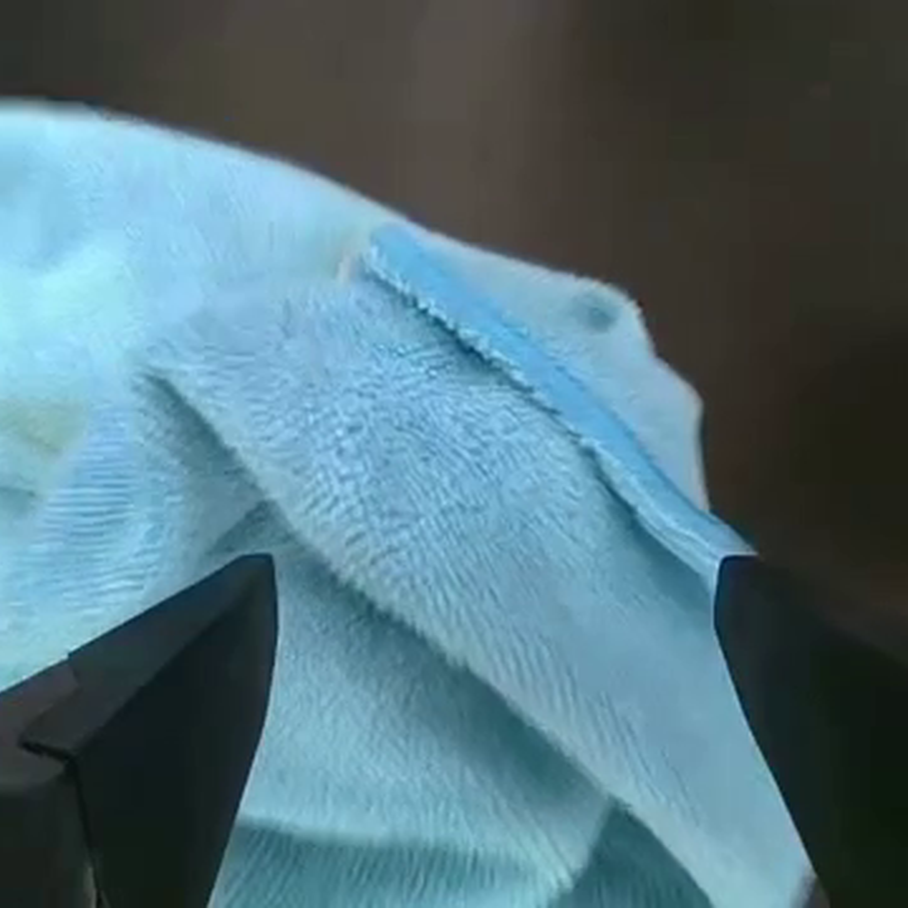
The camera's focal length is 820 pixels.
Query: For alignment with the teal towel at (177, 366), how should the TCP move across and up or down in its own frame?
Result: left by 2.1 inches, then up by 0.9 inches
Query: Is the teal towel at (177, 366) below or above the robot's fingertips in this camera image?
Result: above
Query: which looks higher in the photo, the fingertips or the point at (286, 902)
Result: the fingertips
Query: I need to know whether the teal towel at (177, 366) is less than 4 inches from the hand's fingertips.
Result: yes
